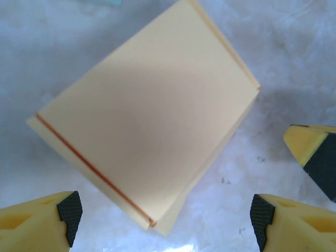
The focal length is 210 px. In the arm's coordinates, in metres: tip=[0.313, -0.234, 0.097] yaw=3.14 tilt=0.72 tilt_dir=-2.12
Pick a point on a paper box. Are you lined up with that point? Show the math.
Paper box: at (152, 121)
Spot straight below the gripper: (139, 189)
Offset right in the picture ≈ 0.009 m
Offset up in the picture ≈ 0.045 m
Picture right, in the arm's axes = (cos(yaw), sin(yaw)) = (cos(3.14), sin(3.14)) = (-1.000, 0.002)
Picture up, in the arm's axes = (-sin(yaw), cos(yaw)) = (-0.002, -1.000)
Move = offset right · picture right + offset up · picture up = 0.009 · (-1.000, 0.002) + 0.045 · (-0.002, -1.000) = (-0.009, -0.045) m
Goal = tip + move = (0.313, -0.234) + (-0.009, -0.045) = (0.304, -0.279) m
Length of the move = √((-0.009)² + (-0.045)²) = 0.046 m
Lined up (within 0.02 m)? 0.046 ≥ 0.02, so no
